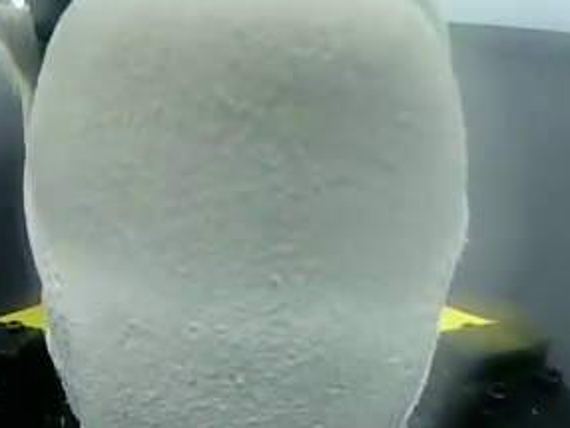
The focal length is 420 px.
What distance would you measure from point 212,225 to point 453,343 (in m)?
0.056

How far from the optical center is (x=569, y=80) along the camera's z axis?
288mm

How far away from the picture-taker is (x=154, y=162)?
51 mm

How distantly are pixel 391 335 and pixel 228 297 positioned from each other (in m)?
0.025

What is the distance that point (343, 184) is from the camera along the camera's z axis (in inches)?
2.10

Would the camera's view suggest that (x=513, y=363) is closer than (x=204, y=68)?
No

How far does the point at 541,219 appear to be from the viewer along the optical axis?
0.176 m

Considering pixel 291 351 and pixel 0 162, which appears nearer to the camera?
pixel 291 351

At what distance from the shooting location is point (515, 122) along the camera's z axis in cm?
23.3

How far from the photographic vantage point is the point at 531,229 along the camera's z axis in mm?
171

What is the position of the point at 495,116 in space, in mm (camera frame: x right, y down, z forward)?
(133, -56, 235)

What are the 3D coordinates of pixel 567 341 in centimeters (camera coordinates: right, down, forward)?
(10.9, 5.4, 13.1)

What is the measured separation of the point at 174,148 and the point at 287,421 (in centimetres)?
4.4

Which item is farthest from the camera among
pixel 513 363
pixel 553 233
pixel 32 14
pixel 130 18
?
pixel 553 233

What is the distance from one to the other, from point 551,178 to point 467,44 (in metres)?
0.170

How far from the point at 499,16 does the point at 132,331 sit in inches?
17.14

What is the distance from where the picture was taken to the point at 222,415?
58 millimetres

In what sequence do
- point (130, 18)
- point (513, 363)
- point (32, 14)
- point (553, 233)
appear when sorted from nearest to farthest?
point (130, 18) < point (513, 363) < point (32, 14) < point (553, 233)

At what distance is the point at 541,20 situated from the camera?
1.197 feet

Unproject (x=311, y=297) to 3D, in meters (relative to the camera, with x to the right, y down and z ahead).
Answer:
(0.004, 0.011, 0.056)

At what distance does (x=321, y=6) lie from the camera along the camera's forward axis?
0.156ft
